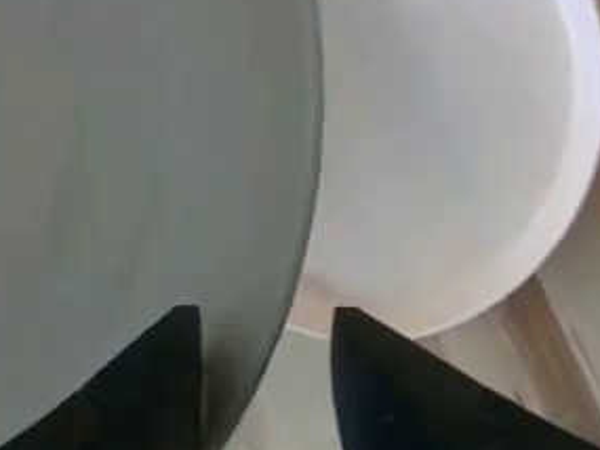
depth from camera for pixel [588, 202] 9.8 in.
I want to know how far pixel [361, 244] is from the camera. 11.3 in.
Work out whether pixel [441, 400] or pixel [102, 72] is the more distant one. Pixel [102, 72].
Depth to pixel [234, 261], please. 4.3 in.
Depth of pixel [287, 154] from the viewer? 4.1 in.
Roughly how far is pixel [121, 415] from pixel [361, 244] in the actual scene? 8.8 in.
